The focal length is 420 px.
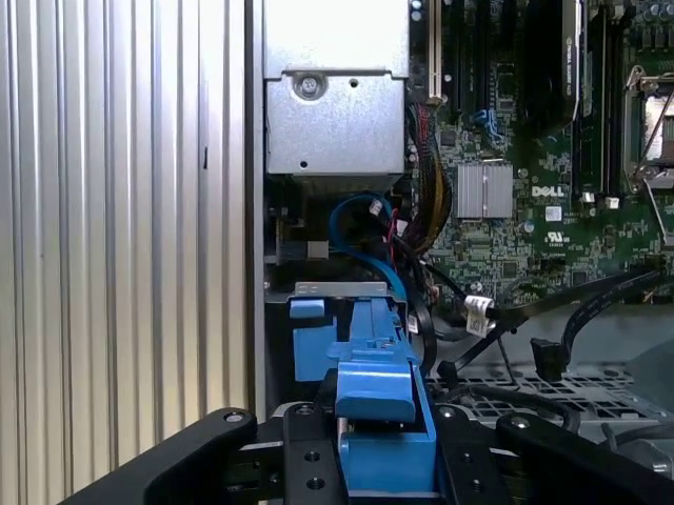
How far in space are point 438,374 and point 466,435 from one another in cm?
21.4

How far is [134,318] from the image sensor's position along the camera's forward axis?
357 mm

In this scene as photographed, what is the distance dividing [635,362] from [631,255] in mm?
90

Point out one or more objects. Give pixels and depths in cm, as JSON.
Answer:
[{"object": "disk", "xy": [377, 394], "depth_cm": 10.4}]

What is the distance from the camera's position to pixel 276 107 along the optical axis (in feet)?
0.615

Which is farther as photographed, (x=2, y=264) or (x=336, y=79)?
(x=2, y=264)

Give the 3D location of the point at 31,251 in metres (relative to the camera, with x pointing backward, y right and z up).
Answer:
(-0.353, -0.263, 0.004)

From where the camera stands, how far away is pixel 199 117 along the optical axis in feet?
1.157

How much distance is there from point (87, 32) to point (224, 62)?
11.8cm

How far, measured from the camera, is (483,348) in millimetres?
326

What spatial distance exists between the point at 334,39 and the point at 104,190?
0.261m

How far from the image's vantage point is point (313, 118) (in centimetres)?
18.8

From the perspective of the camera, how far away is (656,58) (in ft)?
1.091

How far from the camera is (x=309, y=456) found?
91 millimetres

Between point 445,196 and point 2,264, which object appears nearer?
point 445,196

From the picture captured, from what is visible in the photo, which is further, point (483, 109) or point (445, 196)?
point (483, 109)

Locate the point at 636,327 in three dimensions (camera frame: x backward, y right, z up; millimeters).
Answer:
(-355, 258, -61)

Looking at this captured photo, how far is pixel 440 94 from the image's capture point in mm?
328
